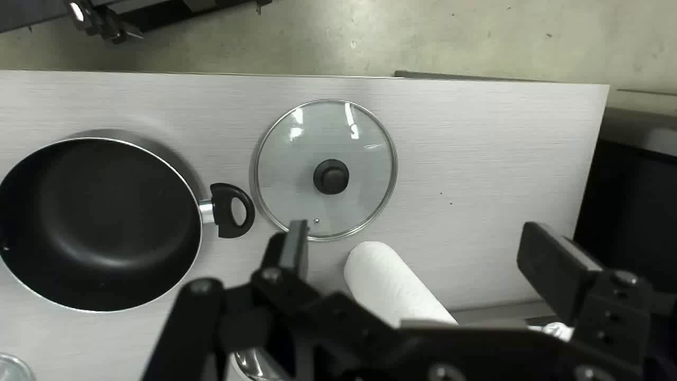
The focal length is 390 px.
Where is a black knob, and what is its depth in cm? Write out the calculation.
Position in the image: (333, 179)
Opposite edges: (331, 159), (331, 194)
Span in the image = 194 − 159 = 35 px
Actual span ≈ 5.7 cm
Distance from the camera = focal length × actual span ÷ span in the image = 390 × 5.7 ÷ 35 = 63.5 cm
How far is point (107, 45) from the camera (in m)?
1.355
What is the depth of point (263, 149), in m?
0.625
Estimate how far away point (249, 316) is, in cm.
11.3
